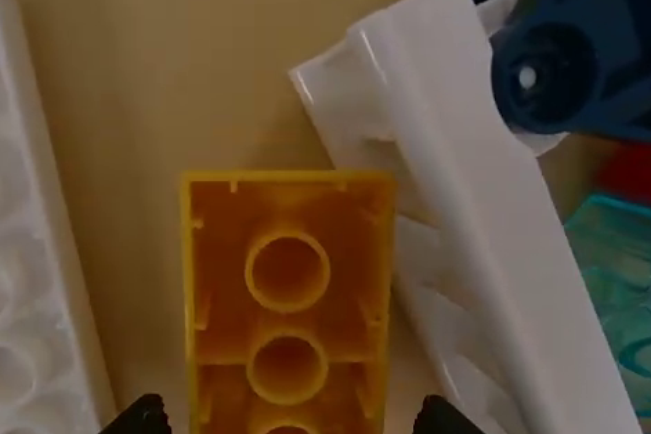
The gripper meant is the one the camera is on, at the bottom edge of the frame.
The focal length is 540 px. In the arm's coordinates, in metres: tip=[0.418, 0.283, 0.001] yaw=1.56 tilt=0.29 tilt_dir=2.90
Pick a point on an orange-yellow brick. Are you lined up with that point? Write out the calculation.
Orange-yellow brick: at (288, 371)
Going straight down, the gripper lands at: (290, 426)
Gap right in the picture ≈ -0.001 m
Gap up in the picture ≈ 0.013 m
Picture right, in the arm's axes = (cos(yaw), sin(yaw)) = (cos(1.56), sin(1.56)) = (0.011, 1.000)
Picture up, in the arm's axes = (-sin(yaw), cos(yaw)) = (-1.000, 0.011)
Move = gap right × picture right + gap up × picture up = -0.001 × (0.011, 1.000) + 0.013 × (-1.000, 0.011) = (-0.013, -0.001) m
Goal = tip + move = (0.418, 0.283) + (-0.013, -0.001) = (0.405, 0.282) m
Distance to move = √((-0.013)² + (-0.001)²) = 0.013 m
Lined up (within 0.02 m)? 0.013 < 0.02, so yes
